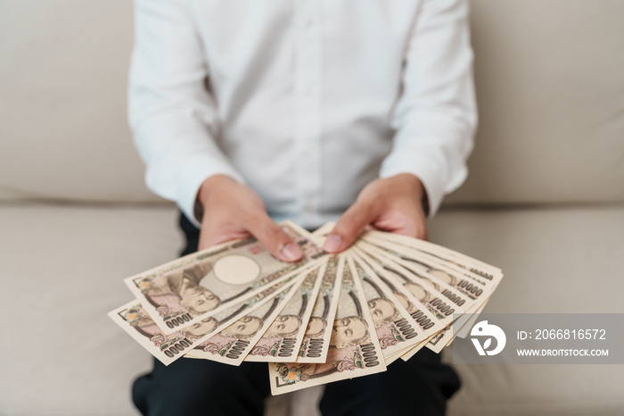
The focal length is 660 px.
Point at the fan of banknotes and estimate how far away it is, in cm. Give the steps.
Position in the image: (307, 304)
Edges: (109, 315), (491, 294)
Apparent size = sqrt((491 - 109)^2 + (315 - 294)^2) = 383 px
Actual size ≈ 30.0 cm
Depth = focal length * actual size / apparent size = 660 * 30.0 / 383 = 51.7 cm
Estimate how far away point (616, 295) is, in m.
0.70
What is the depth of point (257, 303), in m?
0.52
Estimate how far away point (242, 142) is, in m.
0.71
